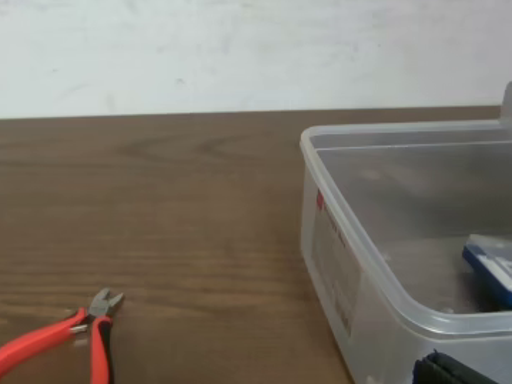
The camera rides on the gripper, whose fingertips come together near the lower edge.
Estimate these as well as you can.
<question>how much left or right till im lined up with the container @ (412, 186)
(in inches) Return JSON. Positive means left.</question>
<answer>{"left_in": -6.7}</answer>
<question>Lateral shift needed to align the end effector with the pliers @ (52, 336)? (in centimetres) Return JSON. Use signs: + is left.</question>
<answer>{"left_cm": 8.9}</answer>
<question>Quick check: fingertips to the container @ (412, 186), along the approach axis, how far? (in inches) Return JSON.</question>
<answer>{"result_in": 10.2}</answer>
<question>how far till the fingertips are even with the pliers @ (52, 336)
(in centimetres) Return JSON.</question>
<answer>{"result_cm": 15.7}</answer>
